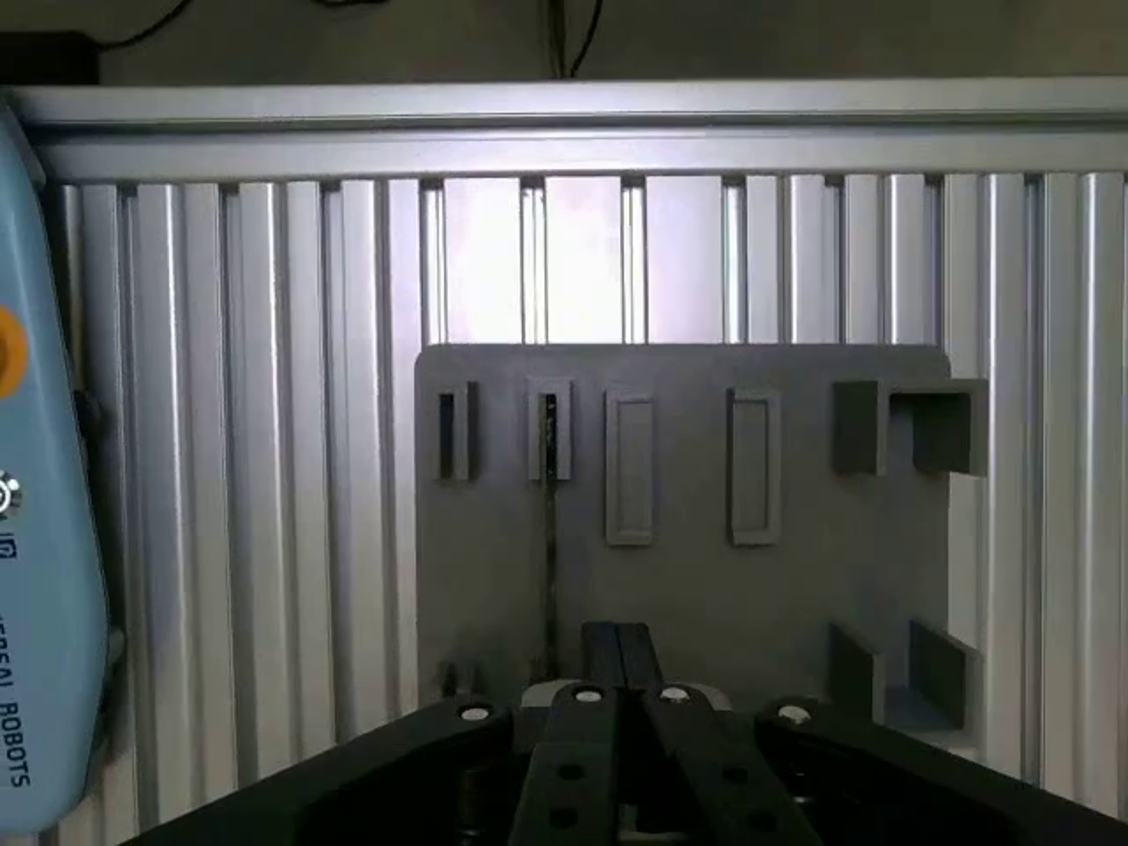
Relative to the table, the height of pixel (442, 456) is 2.9 cm.
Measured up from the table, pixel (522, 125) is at 0.0 cm.
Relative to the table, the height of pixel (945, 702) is 3.4 cm.
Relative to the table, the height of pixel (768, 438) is 1.7 cm.
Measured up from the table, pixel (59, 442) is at 3.6 cm.
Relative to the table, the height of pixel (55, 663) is 3.5 cm.
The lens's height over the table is 27.5 cm.
